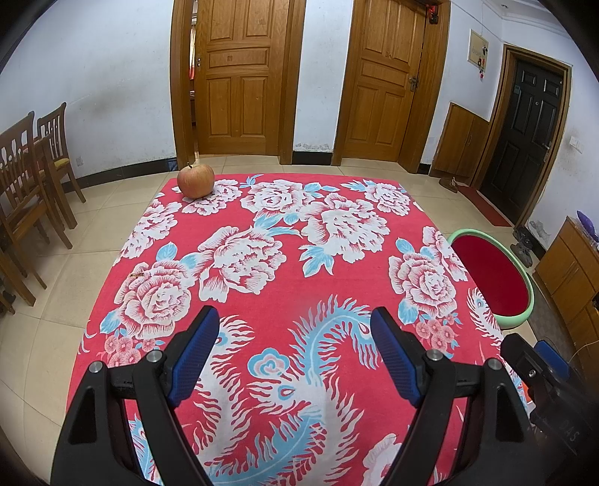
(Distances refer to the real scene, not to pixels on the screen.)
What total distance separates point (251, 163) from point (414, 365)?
2002 mm

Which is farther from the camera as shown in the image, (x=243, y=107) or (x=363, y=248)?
(x=243, y=107)

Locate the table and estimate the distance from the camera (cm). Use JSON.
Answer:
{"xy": [285, 284], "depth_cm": 26.8}

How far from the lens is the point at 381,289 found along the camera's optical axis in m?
0.271

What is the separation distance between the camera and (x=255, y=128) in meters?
1.828

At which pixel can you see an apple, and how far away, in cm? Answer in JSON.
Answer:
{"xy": [195, 180], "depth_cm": 36.0}

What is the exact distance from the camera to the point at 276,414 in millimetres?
157

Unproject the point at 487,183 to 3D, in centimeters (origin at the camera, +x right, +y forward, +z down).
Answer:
(235.4, 203.1, -78.9)

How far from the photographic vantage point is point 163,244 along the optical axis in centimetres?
29.9

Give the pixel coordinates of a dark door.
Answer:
(532,131)

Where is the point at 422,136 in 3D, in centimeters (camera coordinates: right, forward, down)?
(124.8, 185.0, -110.1)

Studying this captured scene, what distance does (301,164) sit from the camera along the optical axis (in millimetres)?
1910

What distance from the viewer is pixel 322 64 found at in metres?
1.323

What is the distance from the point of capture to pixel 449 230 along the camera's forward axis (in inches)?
54.77

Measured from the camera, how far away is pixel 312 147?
182.5 centimetres

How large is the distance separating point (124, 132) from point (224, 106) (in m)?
0.924

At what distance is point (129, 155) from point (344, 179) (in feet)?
6.494

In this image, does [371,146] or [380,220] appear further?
[371,146]

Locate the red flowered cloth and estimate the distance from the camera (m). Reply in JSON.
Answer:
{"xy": [337, 269], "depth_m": 0.292}

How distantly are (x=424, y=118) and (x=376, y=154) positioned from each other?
2.212 ft

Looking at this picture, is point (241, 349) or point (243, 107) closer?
point (241, 349)
